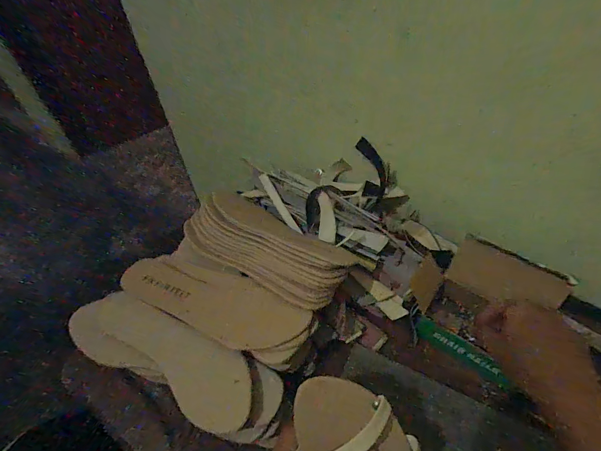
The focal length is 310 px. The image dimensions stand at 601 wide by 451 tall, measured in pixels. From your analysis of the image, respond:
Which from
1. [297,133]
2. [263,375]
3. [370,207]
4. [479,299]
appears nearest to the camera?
[263,375]

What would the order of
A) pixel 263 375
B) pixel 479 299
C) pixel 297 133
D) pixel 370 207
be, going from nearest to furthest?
pixel 263 375, pixel 479 299, pixel 370 207, pixel 297 133

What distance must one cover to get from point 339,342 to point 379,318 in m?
0.07

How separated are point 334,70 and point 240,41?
0.16 meters

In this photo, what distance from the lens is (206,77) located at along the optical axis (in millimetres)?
402

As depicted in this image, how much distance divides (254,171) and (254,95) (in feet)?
0.36

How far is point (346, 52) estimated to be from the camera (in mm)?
503

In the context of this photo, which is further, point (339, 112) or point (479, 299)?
point (339, 112)

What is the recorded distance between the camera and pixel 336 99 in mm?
526

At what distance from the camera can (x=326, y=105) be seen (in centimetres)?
52.4

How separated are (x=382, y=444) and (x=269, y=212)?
1.022ft

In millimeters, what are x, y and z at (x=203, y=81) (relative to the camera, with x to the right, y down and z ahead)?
(-124, -184, 400)

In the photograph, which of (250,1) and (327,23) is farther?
(327,23)

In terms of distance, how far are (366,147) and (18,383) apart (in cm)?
42.6

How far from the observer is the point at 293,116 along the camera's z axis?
510 mm

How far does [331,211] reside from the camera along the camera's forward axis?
1.475 feet

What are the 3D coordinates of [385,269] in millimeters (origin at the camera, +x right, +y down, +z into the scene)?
(116, 61, 428)

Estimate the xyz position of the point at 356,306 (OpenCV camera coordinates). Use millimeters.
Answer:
(73, 105, 405)

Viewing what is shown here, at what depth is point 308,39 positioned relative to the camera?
477 millimetres

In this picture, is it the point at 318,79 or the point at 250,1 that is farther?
the point at 318,79

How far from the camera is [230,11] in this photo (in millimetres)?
401

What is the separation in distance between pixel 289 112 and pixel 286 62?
0.233 ft

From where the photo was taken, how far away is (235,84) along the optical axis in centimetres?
43.9
